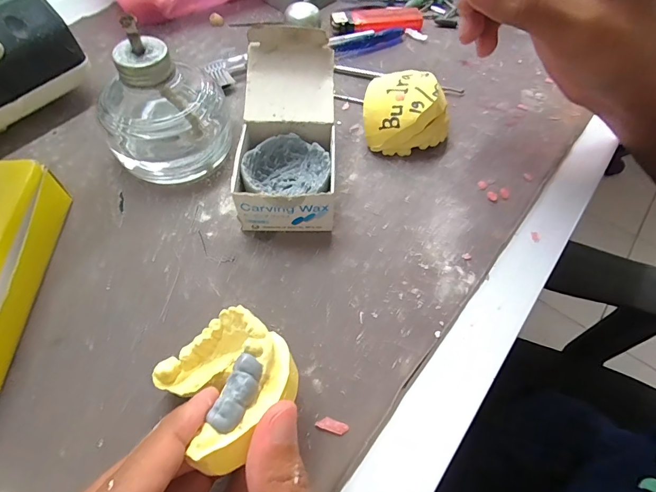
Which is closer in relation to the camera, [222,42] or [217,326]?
[217,326]

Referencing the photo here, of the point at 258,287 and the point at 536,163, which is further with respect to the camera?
the point at 536,163

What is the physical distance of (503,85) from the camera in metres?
0.305

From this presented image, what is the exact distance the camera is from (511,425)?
40.1cm

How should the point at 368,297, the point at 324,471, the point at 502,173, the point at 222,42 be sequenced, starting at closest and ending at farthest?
the point at 324,471 < the point at 368,297 < the point at 502,173 < the point at 222,42

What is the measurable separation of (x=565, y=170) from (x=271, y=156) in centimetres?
20.0

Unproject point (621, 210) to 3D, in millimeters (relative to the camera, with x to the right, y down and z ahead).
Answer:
(884, -106, 1156)

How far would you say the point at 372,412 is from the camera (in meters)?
0.178

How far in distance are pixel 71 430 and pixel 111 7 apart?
0.354m

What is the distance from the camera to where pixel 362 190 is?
24.5cm

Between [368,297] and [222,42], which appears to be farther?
[222,42]

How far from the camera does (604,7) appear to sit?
0.581ft

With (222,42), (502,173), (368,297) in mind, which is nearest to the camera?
(368,297)

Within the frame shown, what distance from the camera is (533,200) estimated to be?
24.8 centimetres

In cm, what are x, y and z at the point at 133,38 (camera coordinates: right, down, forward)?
(-10.1, -10.7, 19.8)

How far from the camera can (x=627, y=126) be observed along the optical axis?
239mm

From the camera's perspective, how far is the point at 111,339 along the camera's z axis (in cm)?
19.2

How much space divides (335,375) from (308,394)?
0.62 inches

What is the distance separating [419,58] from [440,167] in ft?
0.409

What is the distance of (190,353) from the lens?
169 mm

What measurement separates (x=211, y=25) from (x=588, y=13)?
28.9cm

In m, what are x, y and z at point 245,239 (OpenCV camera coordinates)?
(-0.049, -0.004, 0.225)

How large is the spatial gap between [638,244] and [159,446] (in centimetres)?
147.6
